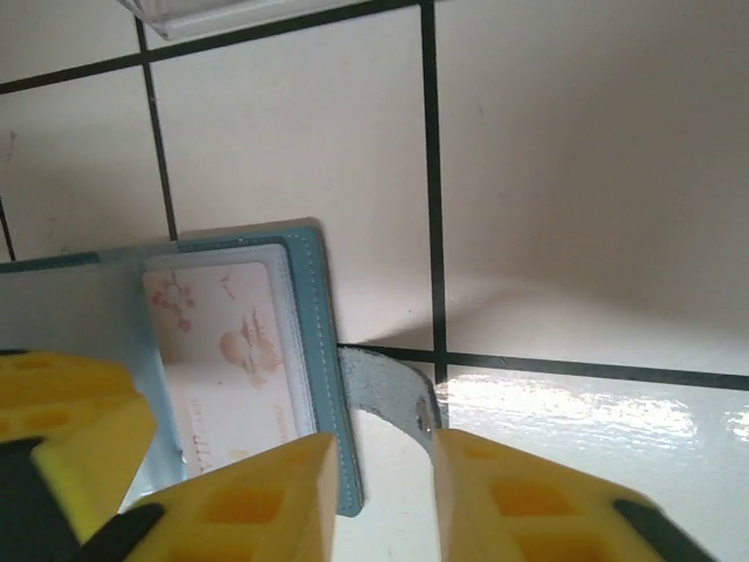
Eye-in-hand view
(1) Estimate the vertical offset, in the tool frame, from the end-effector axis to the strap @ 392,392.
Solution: 2.6 cm down
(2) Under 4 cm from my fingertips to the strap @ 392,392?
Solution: no
